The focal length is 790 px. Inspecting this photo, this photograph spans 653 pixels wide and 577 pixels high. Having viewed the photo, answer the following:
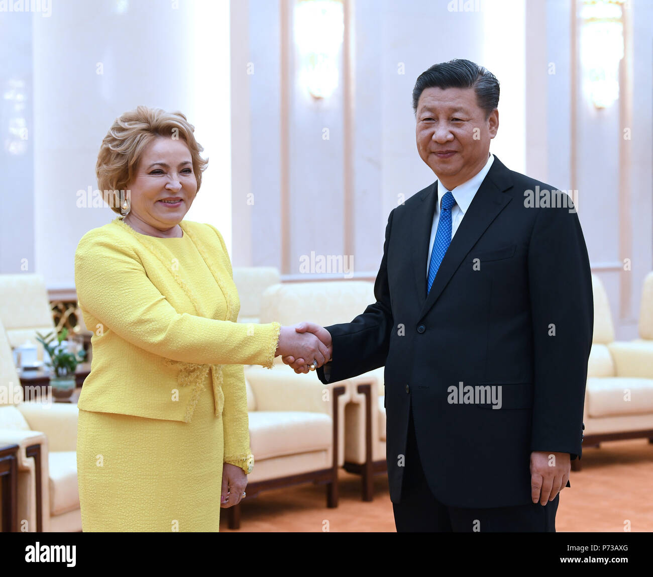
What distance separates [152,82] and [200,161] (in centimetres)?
452

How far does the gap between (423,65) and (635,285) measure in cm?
345

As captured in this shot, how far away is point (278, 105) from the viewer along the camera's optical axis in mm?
6746

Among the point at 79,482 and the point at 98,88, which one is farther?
the point at 98,88

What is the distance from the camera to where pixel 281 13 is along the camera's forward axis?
22.1ft

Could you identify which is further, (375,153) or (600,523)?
(375,153)

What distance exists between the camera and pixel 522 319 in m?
1.81

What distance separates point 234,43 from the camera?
6340 millimetres

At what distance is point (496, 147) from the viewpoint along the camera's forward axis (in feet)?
25.3

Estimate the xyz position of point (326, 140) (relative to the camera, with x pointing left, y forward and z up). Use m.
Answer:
(0.00, 6.96, 1.31)

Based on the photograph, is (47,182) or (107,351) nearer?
(107,351)

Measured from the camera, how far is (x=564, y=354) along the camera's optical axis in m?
1.76

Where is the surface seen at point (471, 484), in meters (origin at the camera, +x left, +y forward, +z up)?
(-0.33, 1.80, -0.45)

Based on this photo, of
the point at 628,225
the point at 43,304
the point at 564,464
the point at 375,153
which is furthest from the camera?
the point at 628,225

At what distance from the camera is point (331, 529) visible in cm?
382

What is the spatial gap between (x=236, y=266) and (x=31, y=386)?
2473mm

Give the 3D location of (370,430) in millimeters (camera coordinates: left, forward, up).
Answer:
(-243, 4312, -778)

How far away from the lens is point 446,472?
1824mm

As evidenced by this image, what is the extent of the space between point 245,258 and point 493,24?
11.3ft

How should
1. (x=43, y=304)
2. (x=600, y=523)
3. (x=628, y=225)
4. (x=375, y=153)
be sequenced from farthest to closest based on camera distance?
(x=628, y=225) → (x=375, y=153) → (x=43, y=304) → (x=600, y=523)

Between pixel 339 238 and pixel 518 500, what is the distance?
535 centimetres

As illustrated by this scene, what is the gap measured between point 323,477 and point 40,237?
3.26m

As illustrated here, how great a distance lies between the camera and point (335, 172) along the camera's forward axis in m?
7.01
